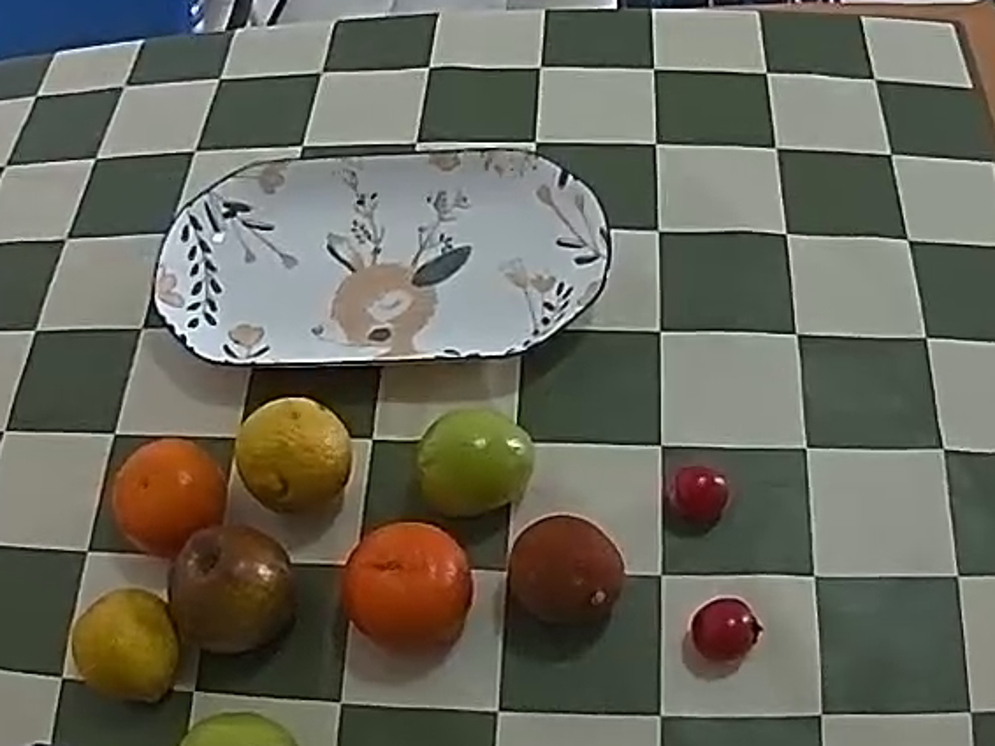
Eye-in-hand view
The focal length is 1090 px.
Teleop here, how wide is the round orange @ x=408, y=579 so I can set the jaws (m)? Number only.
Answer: 0.062
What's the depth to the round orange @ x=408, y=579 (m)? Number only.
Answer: 0.498
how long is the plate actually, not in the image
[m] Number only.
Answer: 0.271
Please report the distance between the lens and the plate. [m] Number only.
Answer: 0.632
